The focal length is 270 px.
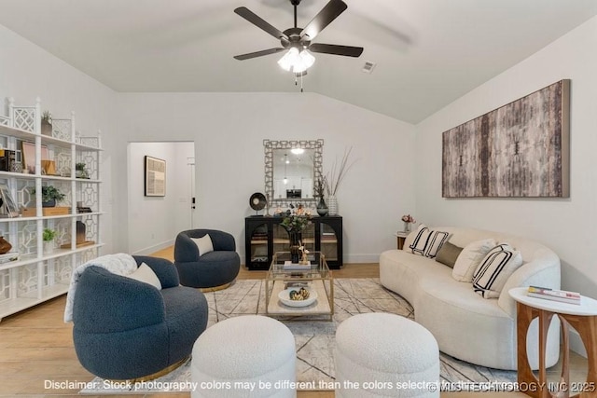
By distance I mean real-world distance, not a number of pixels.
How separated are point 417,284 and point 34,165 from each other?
4.22 meters

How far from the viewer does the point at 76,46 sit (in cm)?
331

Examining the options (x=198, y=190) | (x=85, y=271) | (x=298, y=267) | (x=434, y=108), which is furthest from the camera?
(x=198, y=190)

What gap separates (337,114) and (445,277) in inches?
133

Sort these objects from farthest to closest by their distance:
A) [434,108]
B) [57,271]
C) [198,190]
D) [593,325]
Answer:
[198,190]
[434,108]
[57,271]
[593,325]

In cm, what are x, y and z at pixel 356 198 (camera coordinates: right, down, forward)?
(107, -2, 500)

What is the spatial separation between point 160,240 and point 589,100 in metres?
6.79

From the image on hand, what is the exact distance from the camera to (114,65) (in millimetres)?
3852

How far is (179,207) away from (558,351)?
22.8 feet

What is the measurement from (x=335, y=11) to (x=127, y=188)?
4644 millimetres

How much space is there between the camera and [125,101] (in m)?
4.88

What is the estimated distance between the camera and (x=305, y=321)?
2656mm

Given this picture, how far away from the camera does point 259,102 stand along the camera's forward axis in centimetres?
495

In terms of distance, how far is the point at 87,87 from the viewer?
413cm

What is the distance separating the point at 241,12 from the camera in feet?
6.89

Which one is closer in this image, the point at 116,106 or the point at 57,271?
the point at 57,271

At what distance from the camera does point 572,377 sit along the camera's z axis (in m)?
1.82

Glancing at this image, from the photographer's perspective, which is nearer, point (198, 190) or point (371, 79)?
point (371, 79)

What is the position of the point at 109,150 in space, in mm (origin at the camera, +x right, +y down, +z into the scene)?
(-3263, -838, 4730)

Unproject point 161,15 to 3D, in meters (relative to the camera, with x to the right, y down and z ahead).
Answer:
(-1.38, -1.86, 2.77)

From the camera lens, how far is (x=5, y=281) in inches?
114

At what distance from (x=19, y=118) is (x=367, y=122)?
187 inches

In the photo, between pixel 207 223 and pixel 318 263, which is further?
pixel 207 223
